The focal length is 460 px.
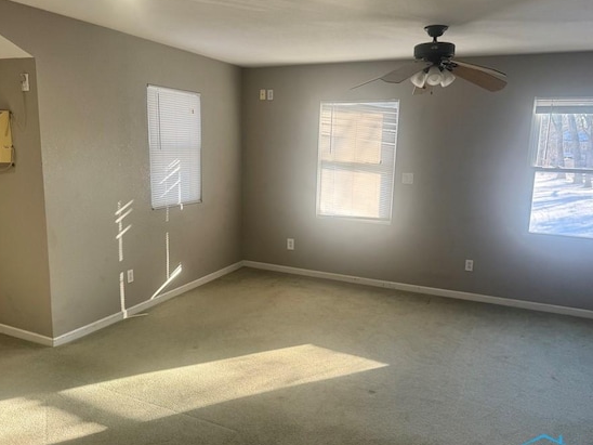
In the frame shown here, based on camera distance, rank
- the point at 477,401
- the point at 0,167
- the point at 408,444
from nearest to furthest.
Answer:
the point at 408,444 → the point at 477,401 → the point at 0,167

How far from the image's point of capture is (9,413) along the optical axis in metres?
2.63

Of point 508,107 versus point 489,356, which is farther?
point 508,107

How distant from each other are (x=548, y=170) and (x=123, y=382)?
4.01m

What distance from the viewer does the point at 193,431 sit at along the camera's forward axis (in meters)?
2.50

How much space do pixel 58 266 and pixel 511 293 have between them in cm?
410

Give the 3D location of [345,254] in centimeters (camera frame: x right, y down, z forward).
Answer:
(56, 37, 530)

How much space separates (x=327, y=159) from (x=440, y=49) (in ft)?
7.67

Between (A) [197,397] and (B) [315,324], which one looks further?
(B) [315,324]

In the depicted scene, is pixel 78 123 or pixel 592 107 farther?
pixel 592 107

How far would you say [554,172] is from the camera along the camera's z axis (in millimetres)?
4314

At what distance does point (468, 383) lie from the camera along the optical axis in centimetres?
307

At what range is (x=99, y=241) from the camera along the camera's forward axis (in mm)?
3734

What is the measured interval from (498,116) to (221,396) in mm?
3539

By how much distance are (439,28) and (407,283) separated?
2738mm

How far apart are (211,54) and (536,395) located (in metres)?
4.00

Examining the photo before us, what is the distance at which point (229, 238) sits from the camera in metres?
5.54

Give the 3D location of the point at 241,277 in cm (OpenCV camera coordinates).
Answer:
(-64, 64, 536)

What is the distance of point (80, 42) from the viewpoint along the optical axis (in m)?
3.40

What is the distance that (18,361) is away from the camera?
3225 millimetres

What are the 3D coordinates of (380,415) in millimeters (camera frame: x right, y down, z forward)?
(488, 1122, 2692)

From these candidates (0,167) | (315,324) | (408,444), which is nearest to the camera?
(408,444)

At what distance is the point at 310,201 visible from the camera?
5.38m
